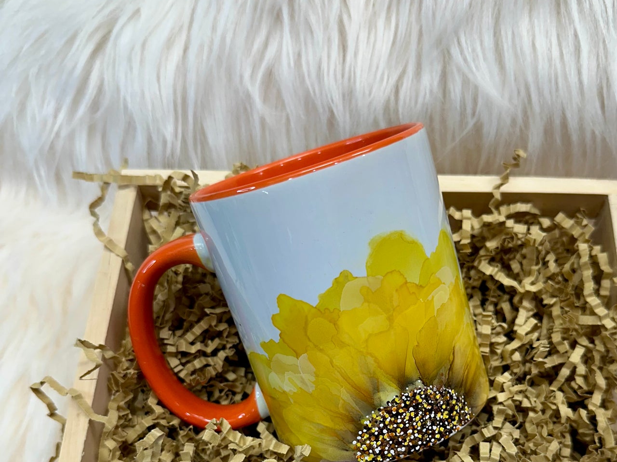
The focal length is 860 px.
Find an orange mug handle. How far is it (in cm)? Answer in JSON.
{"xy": [154, 353], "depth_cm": 32.2}
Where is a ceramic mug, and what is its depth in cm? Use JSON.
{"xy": [331, 301], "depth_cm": 26.7}
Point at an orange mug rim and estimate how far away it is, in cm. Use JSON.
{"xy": [305, 162], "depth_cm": 28.6}
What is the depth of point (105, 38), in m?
0.395
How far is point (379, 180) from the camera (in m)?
0.257
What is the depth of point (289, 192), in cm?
25.2
